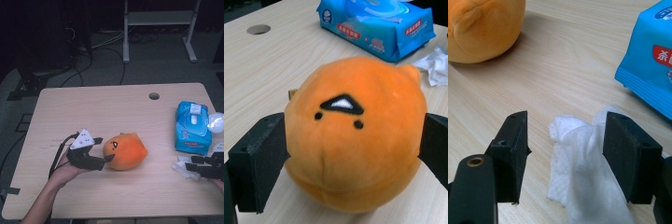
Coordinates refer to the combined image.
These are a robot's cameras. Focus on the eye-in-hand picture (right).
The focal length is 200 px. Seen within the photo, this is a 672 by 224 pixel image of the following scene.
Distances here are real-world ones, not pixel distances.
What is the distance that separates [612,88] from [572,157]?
0.262 feet

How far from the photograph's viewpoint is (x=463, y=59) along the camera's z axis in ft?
0.705

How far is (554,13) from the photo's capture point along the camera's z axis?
0.283 meters

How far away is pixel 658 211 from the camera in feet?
0.222

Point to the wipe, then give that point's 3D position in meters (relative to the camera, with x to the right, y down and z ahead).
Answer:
[573, 159], at (0.009, 0.032, 0.137)

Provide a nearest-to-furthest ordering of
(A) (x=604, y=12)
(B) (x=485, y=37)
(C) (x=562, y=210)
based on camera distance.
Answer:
(C) (x=562, y=210) → (B) (x=485, y=37) → (A) (x=604, y=12)

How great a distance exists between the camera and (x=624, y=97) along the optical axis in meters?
0.177

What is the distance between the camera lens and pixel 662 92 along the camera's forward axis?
140 millimetres

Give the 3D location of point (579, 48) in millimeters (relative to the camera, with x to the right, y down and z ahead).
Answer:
(22, -71, 228)

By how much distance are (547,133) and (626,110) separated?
6.8cm

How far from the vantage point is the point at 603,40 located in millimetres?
225

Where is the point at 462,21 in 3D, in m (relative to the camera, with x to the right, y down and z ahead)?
(-0.089, -0.082, 0.179)

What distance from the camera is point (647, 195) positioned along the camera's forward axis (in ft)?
0.238

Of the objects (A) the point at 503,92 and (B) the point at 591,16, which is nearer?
(A) the point at 503,92

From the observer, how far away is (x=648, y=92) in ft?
0.484

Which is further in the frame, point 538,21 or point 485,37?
point 538,21

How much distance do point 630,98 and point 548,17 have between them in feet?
0.581

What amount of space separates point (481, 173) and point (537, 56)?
19.6 centimetres
